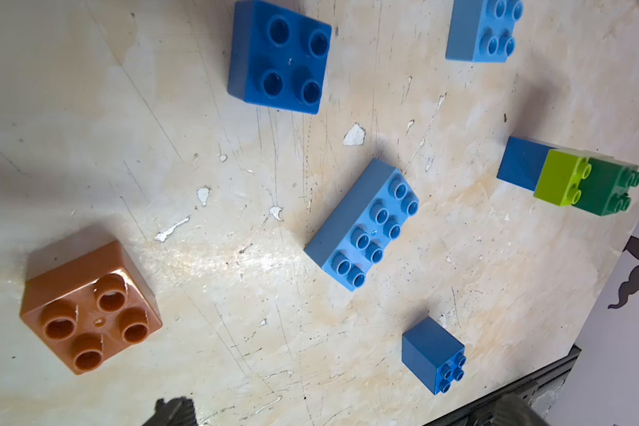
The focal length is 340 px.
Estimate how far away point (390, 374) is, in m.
0.29
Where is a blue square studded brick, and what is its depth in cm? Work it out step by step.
Location: (278, 57)
Opposite edges: (231, 48), (327, 63)
Span in the image = sqrt((327 - 231)^2 + (63 - 48)^2) = 97 px
Physical span ≈ 3.5 cm
Depth = focal length * physical span / span in the image = 340 * 3.5 / 97 = 12.3 cm
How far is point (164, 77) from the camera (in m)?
0.12
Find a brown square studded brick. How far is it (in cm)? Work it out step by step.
Location: (90, 307)
Opposite edges: (62, 264), (115, 355)
Span in the image = sqrt((115 - 62)^2 + (355 - 264)^2) = 105 px
Physical span ≈ 3.6 cm
Depth = focal length * physical span / span in the image = 340 * 3.6 / 105 = 11.7 cm
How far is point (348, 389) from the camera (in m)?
0.27
